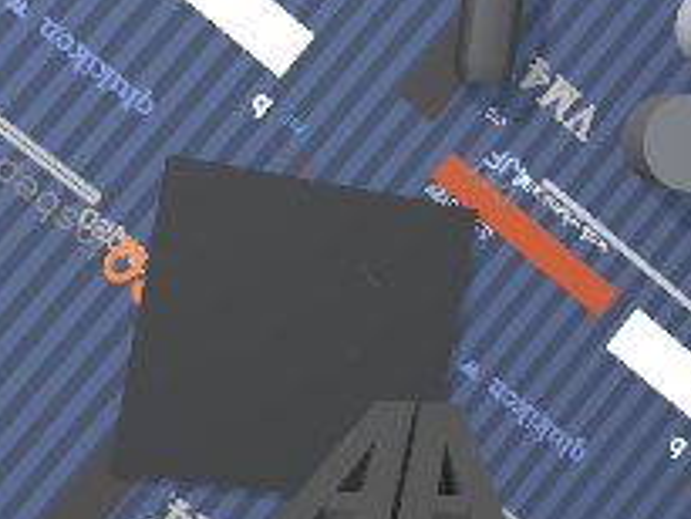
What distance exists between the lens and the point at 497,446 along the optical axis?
1.441ft

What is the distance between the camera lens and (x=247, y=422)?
427mm

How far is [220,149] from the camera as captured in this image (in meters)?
0.419

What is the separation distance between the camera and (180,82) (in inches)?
16.33

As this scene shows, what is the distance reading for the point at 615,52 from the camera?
42.8 centimetres

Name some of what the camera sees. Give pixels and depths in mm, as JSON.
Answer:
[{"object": "plug", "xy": [490, 1], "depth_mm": 410}, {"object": "tile", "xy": [281, 321], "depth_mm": 424}]

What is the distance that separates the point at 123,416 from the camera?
1.386 ft

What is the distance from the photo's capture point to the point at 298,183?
42.0 centimetres
